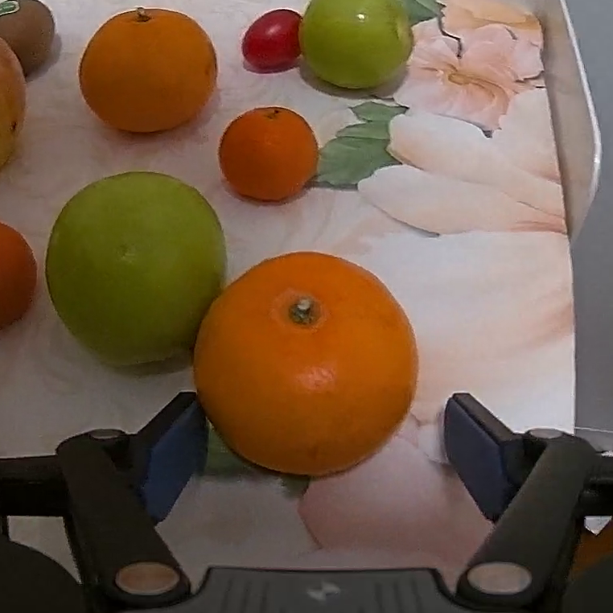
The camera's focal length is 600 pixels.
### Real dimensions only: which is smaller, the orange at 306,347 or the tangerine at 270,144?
The tangerine

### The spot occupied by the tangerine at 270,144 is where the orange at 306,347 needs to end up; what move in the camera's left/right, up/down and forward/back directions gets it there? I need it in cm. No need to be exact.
Left: 1 centimeter, then up: 6 centimeters, then forward: 7 centimeters

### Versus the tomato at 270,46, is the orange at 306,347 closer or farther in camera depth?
Closer

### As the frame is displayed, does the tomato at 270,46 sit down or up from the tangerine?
Up

